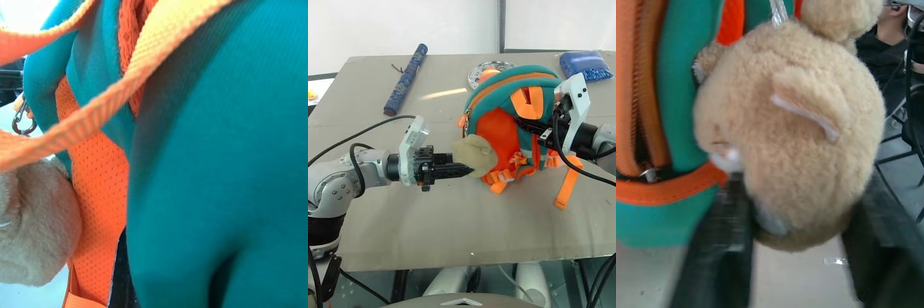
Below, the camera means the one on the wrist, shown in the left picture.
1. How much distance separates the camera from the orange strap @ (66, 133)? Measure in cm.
5.7 centimetres.
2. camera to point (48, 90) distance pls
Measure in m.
0.099 metres.
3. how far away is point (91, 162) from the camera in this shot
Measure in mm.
108 millimetres.
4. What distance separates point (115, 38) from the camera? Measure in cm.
6.1 centimetres.
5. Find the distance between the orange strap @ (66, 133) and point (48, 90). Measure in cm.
5.1 centimetres.
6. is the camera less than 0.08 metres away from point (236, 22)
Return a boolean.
True
